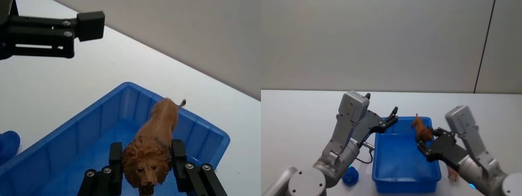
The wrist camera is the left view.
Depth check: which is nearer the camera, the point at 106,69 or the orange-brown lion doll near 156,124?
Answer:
orange-brown lion doll near 156,124
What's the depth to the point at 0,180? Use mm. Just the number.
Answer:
244
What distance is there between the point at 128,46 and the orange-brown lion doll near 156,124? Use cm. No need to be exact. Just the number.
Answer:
47
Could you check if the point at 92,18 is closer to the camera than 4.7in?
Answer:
no
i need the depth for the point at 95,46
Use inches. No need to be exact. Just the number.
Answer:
24
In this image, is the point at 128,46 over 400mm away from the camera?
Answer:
yes
